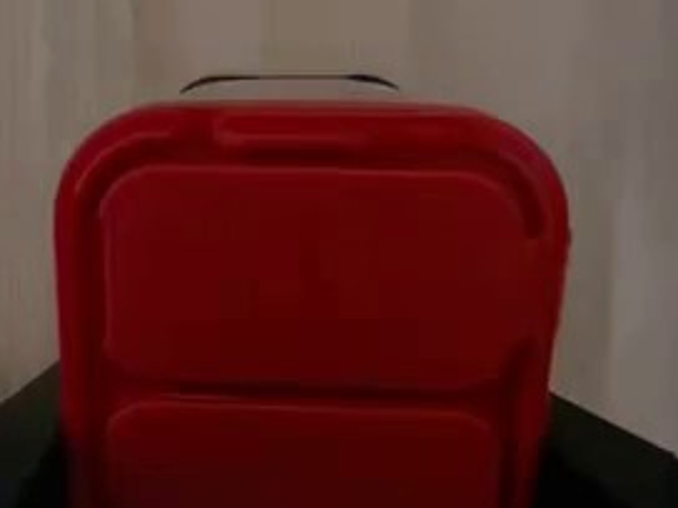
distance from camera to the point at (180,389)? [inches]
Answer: 2.8 inches.
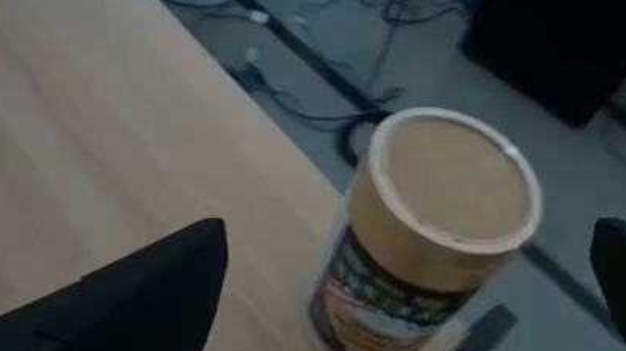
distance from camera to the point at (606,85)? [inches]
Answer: 66.1 inches.
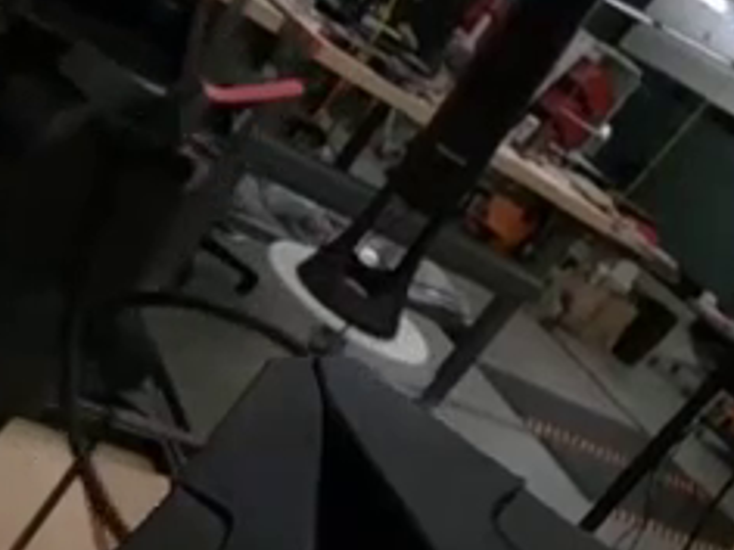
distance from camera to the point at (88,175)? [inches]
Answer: 13.8 inches.
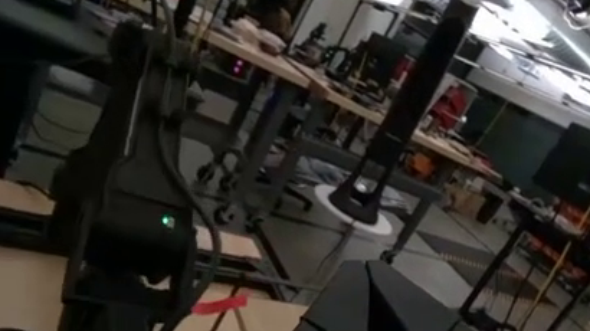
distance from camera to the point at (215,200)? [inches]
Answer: 120.2 inches.
